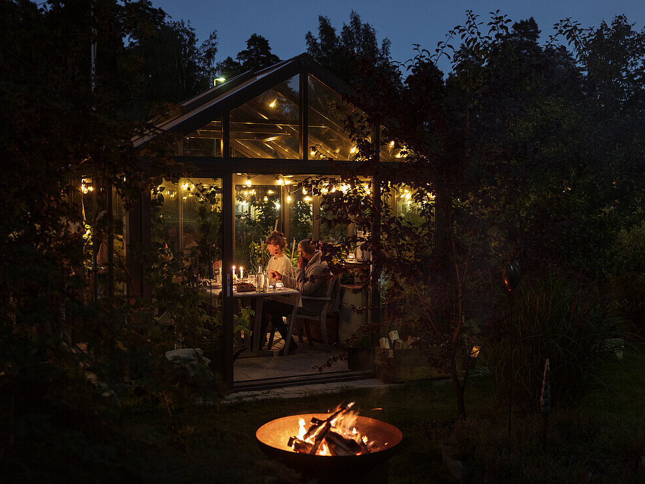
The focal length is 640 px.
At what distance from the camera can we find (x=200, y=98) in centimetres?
715

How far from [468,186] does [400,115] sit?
0.77 metres

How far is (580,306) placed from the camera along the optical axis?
5126 millimetres

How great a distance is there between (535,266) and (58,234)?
3456mm

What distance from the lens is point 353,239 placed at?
5.06 metres

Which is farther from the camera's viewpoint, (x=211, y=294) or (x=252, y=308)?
(x=252, y=308)

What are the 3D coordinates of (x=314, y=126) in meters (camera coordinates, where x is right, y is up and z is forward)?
(-0.08, 1.18, 6.56)

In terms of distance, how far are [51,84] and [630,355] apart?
7.25 metres

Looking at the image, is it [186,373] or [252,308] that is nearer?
[186,373]

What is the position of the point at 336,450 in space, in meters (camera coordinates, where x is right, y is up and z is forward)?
(0.08, -1.14, 3.49)

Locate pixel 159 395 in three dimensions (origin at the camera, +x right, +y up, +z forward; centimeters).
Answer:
(-80, -75, 313)

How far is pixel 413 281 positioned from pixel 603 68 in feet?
26.9

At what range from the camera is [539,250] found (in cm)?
488

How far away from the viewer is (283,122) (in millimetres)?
6473

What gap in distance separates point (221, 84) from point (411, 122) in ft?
11.5

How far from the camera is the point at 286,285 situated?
324 inches

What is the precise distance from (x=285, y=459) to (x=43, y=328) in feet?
4.63

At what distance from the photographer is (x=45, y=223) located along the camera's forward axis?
2820 millimetres

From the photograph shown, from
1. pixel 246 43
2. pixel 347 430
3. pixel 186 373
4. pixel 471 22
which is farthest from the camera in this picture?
pixel 246 43

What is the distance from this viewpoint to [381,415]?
5.50 metres

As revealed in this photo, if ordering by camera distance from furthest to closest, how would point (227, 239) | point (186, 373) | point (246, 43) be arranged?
point (246, 43)
point (227, 239)
point (186, 373)

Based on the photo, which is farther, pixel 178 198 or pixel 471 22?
pixel 178 198

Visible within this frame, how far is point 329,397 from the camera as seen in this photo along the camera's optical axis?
19.9ft
